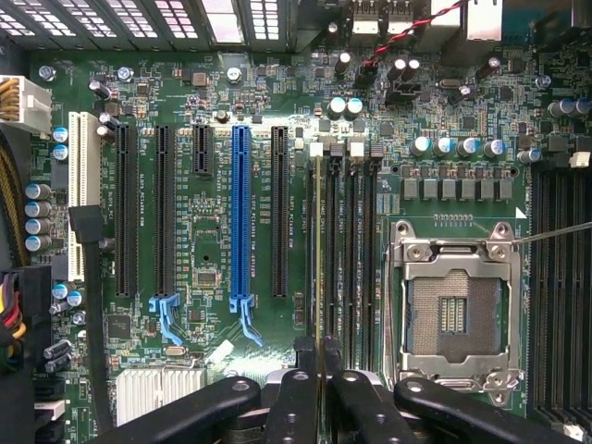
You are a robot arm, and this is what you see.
point [238, 293] depth estimate	7.5 inches
point [83, 103] camera distance	7.7 inches
Distance (point [465, 278], point [281, 315])	4.0 inches
distance from camera to point [250, 137]	7.7 inches
